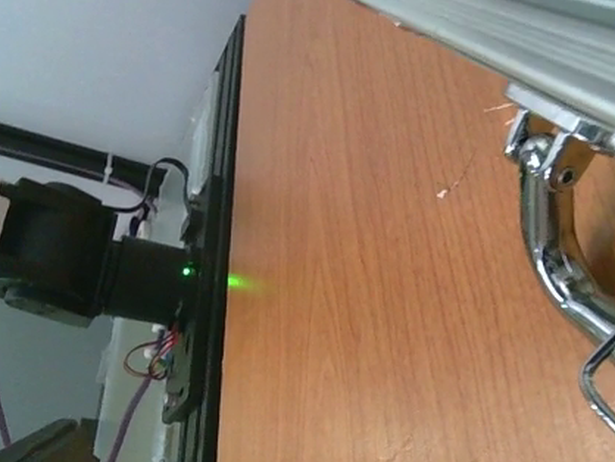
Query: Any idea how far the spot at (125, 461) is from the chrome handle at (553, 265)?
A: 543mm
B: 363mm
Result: A
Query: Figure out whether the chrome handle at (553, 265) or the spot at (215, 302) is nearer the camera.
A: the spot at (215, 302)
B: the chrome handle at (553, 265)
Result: B
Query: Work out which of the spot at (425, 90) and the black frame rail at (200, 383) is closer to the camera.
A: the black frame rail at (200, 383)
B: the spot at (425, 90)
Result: B
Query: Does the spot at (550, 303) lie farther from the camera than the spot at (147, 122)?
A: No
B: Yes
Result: A
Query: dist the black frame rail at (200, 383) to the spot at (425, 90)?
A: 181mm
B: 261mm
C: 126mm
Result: B
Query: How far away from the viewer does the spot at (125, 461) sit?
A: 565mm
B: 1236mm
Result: A
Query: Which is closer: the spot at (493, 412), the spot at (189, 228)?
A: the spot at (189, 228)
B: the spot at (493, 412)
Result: B
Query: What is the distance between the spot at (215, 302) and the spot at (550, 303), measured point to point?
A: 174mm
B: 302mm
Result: B
